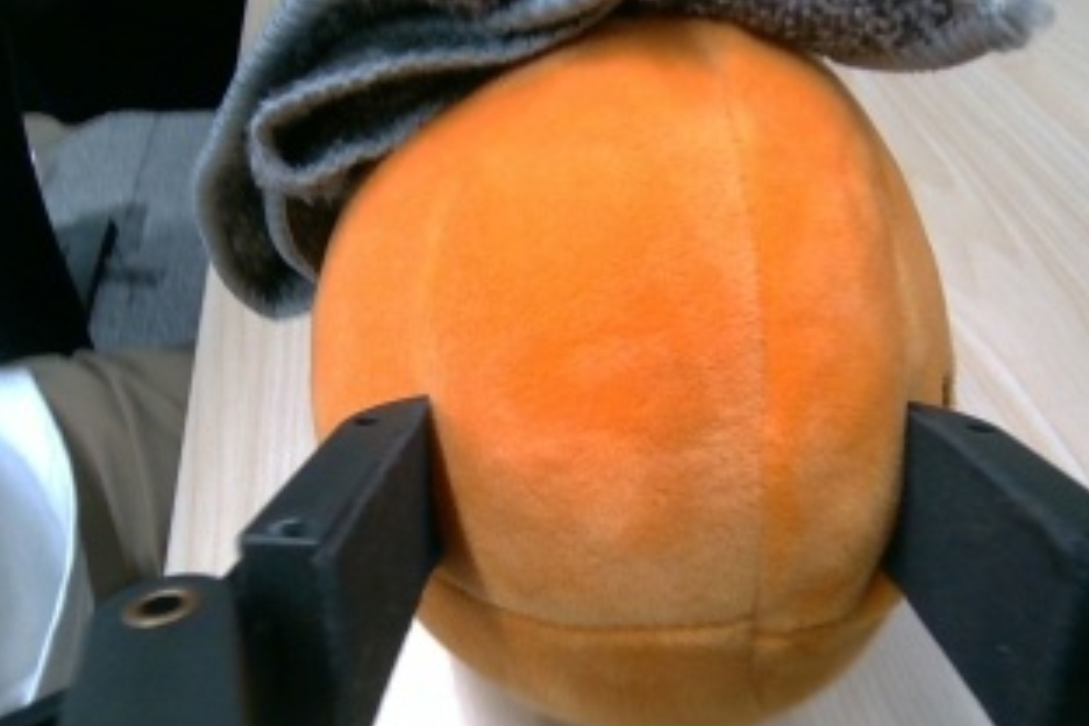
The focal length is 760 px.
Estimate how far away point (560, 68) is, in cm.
9.3
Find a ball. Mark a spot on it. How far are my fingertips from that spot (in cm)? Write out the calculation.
Where the fingertips would meet: pixel (646, 439), depth ≈ 11.2 cm
Ball: pixel (633, 326), depth ≈ 8.2 cm
Ahead = object depth - fingertip depth = 8.2 - 11.2 = -3.0 cm
Right of the fingertips ≈ -0.4 cm
Down from the fingertips ≈ -1.4 cm
Straight-line distance = sqrt(ahead^2 + right^2 + down^2) = sqrt((-3.0)^2 + (-0.4)^2 + (-1.4)^2) = 3.3 cm
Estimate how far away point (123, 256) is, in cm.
131.5
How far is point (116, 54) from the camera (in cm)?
115.3
